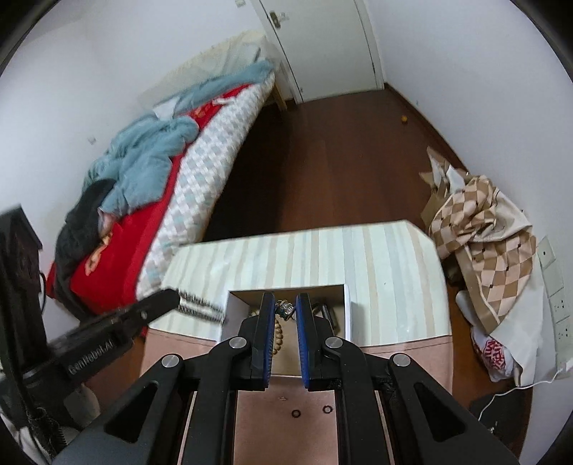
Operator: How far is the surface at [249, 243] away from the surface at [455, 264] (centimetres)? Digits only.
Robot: 62.4
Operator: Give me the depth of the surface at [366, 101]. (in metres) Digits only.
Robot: 1.595
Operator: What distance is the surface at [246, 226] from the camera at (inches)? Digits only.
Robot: 45.7
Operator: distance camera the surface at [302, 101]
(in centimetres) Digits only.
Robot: 194.7
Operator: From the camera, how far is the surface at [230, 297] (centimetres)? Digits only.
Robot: 32.7
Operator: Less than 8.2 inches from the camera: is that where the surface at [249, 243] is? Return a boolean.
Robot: false
